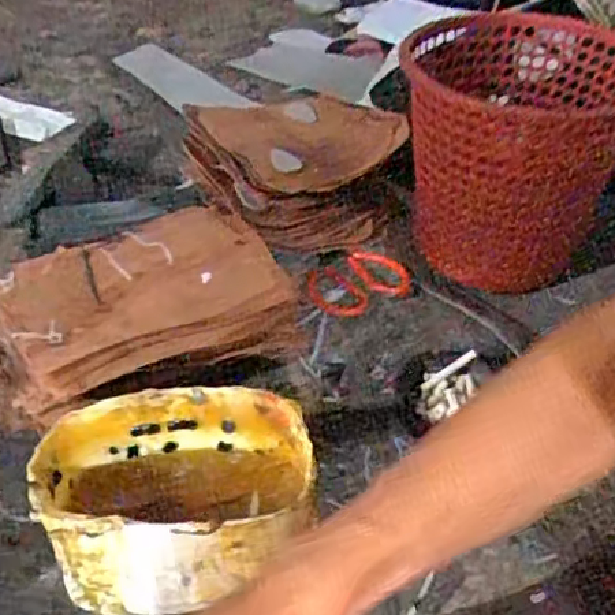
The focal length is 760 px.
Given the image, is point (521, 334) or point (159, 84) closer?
point (521, 334)

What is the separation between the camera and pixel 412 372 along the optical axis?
0.761 m

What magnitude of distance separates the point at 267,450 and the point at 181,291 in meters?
0.202

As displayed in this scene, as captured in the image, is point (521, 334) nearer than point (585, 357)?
No

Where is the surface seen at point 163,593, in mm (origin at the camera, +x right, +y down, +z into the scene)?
(-103, 204, 542)

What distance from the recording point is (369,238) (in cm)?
87.3

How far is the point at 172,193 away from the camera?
94.5 cm

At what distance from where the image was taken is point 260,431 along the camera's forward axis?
1.976ft

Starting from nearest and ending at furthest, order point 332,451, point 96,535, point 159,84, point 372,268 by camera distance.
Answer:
point 96,535
point 332,451
point 372,268
point 159,84

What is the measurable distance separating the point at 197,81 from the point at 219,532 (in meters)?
1.150

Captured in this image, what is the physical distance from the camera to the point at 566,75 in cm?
85.6

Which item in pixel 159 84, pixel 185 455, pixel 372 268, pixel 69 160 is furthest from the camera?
pixel 159 84

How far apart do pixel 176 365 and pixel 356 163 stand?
33.0cm

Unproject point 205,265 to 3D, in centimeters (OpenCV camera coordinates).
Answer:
(-10.4, -4.2, 76.7)

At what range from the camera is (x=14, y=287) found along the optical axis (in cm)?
73.9

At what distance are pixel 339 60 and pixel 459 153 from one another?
616 mm

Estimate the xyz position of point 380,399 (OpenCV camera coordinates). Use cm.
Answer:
(7.0, 8.9, 73.6)

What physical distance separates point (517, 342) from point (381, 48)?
0.774 metres

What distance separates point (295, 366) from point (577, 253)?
357mm

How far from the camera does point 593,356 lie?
1.281 feet

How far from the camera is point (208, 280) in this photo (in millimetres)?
751

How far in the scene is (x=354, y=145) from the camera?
0.902 meters

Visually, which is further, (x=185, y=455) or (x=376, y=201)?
(x=376, y=201)
